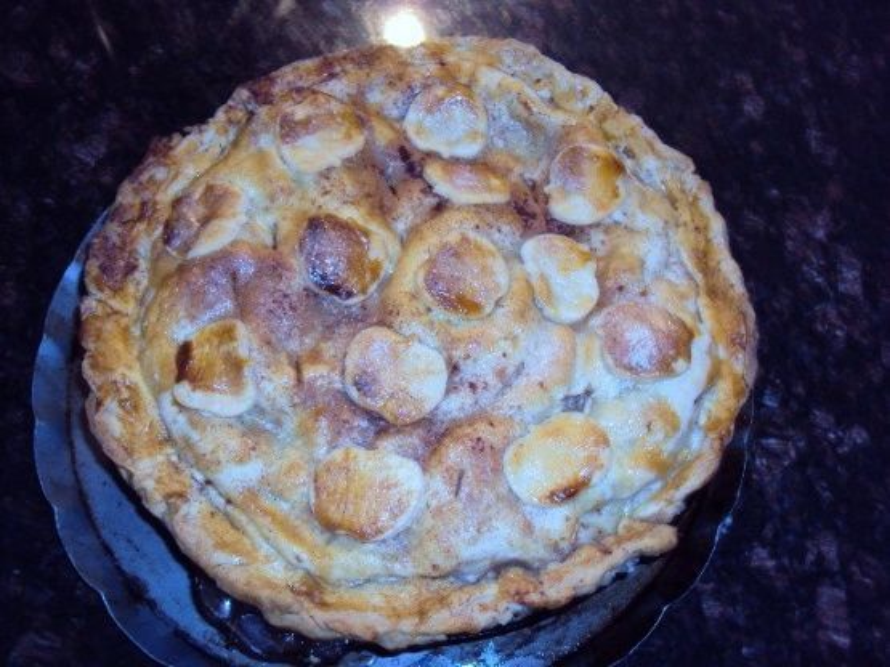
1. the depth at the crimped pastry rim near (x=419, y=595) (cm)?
49.4 cm
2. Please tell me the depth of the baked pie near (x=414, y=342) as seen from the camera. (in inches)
19.8 in
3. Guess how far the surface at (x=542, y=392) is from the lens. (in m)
0.509 m
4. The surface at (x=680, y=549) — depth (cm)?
52.9 cm
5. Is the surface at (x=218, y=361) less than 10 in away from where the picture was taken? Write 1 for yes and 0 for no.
0
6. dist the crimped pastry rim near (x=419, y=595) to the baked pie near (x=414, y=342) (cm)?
9.3 cm
